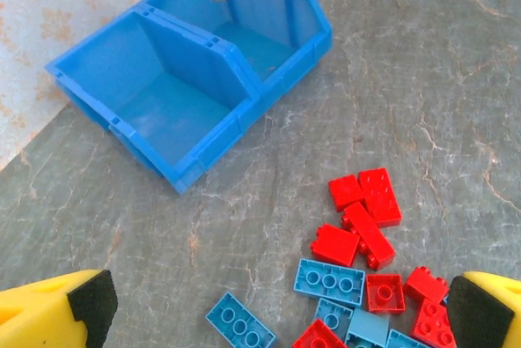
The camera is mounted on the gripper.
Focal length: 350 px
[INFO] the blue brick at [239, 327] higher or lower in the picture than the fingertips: Lower.
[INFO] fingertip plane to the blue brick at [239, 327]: 15.4cm.
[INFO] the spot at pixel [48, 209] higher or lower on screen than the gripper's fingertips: Higher.
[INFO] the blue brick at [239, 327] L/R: Left.
